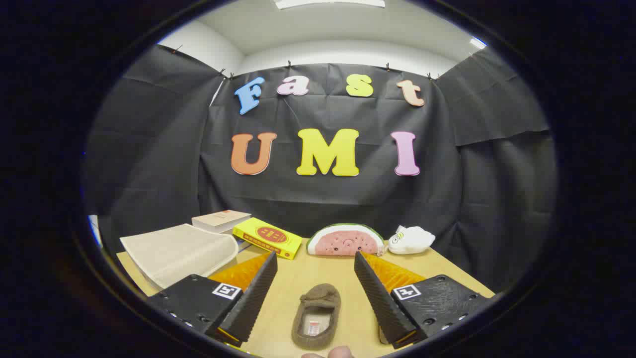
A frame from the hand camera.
What's the length of the vector from the yellow book at pixel 268,237 to the beige book at pixel 220,220? Answer in inches. Answer: 9.7 inches
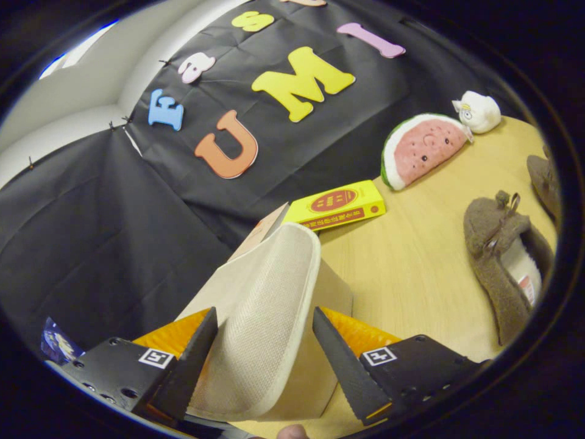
What's the length of the vector from the spot at pixel 407,260 to the table at pixel 411,268? Answer in inches. Answer: 0.9 inches
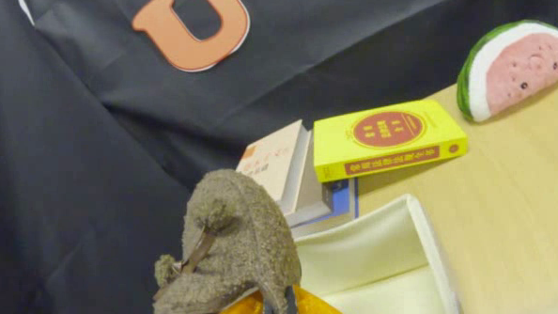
What's the length of the vector from the open white storage box at pixel 406,252 to the yellow book at pixel 387,139? Answer in inches. Answer: 10.1 inches
